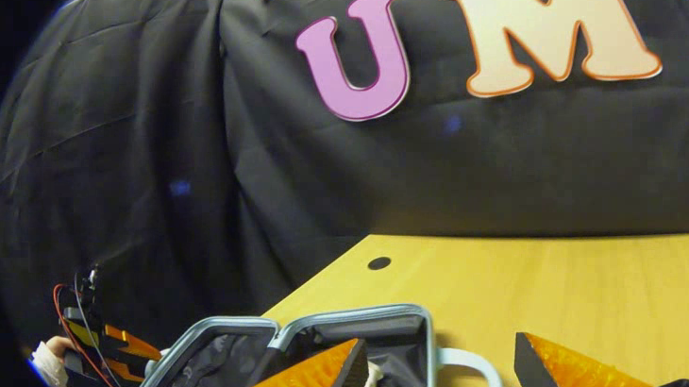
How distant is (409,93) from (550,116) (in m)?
0.29

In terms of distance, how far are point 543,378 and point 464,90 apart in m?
0.57

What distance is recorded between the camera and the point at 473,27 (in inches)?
18.37

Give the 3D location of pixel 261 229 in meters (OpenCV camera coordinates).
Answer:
(-0.305, 0.140, 1.067)

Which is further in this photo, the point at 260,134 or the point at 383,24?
the point at 260,134

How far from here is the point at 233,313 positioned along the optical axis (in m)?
0.99

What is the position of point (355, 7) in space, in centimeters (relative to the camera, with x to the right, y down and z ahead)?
(-1.6, -48.2, 57.7)

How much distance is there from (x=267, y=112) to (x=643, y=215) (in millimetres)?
1023

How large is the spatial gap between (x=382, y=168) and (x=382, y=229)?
7.87 inches

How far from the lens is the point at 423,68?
0.56 metres

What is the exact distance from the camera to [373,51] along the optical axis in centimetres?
60.2

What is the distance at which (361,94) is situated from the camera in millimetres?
667

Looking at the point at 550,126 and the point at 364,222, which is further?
the point at 364,222

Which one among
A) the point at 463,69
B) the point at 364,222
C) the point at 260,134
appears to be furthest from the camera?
the point at 260,134

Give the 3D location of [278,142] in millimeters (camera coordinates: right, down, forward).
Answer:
(-207, -176, 905)

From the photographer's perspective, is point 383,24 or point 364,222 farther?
point 364,222

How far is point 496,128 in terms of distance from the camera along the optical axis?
1.688 feet

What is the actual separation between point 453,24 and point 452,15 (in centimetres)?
2.4

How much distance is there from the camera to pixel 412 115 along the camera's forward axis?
615mm

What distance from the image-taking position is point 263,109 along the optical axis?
2.949ft

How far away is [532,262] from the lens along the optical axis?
0.47m

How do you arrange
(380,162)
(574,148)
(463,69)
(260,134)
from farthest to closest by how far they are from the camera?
(260,134) > (380,162) > (463,69) > (574,148)

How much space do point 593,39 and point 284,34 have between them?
0.76 m
